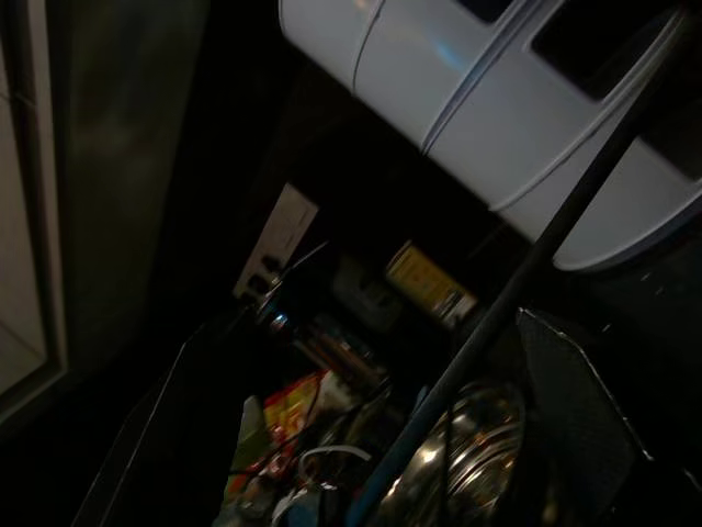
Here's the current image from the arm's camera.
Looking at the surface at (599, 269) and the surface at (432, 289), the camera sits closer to the surface at (599, 269).
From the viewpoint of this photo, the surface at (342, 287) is 0.67 m away.
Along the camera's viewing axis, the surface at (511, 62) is 0.35 m out.
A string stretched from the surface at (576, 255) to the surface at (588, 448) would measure 0.37 m.
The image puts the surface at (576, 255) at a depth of 0.41 m.
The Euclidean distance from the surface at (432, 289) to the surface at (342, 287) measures 0.14 m.
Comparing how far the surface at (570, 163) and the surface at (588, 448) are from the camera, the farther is the surface at (570, 163).
